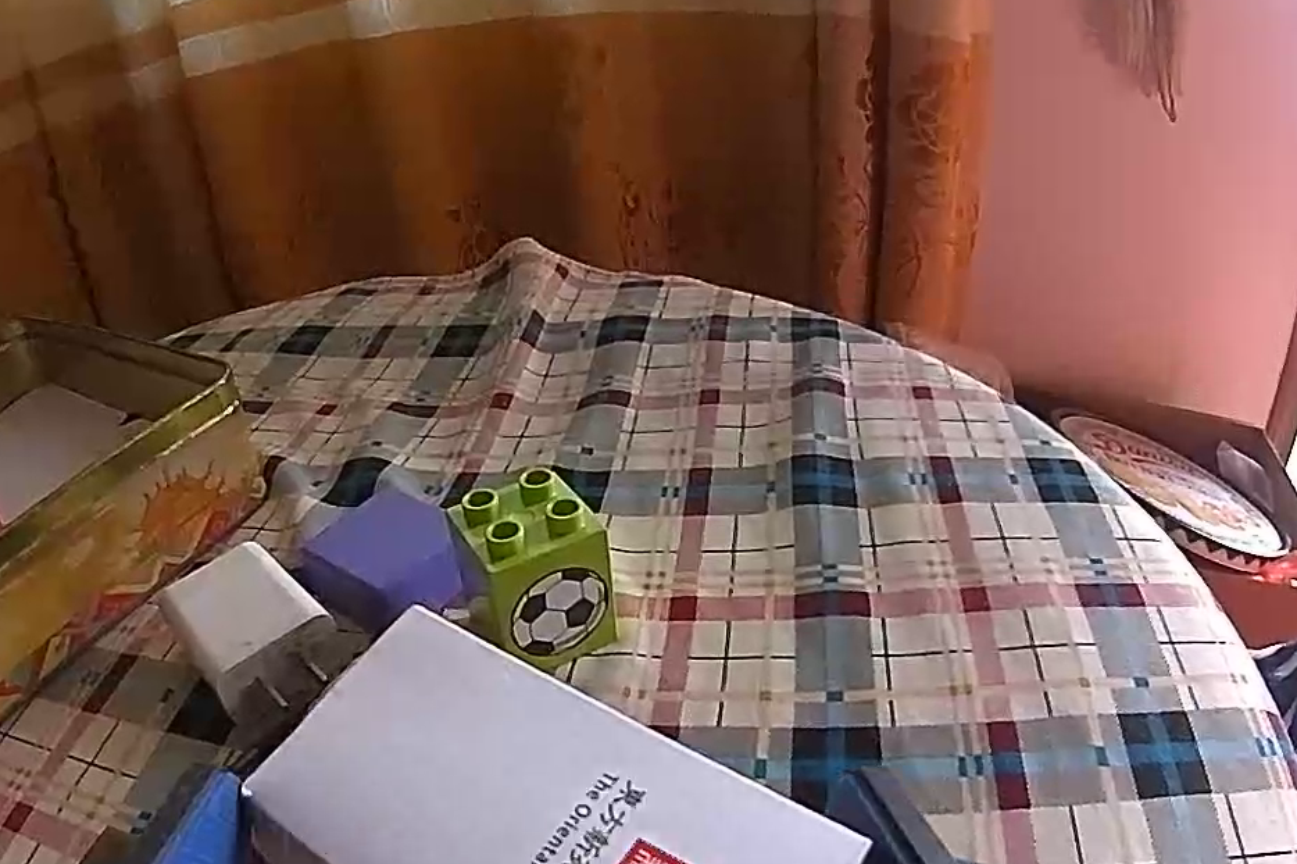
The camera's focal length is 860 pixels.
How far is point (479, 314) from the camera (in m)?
0.390
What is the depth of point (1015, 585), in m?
0.208
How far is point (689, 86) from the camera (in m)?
0.585
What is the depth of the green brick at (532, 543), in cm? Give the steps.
True span ≈ 5.0 cm
Endpoints: (516, 477), (562, 665)
Span in pixels = √((562 − 516)² + (665 − 477)²) = 194 px
Depth = focal length × true span ÷ span in pixels = 860 × 5.0 ÷ 194 = 22.2 cm
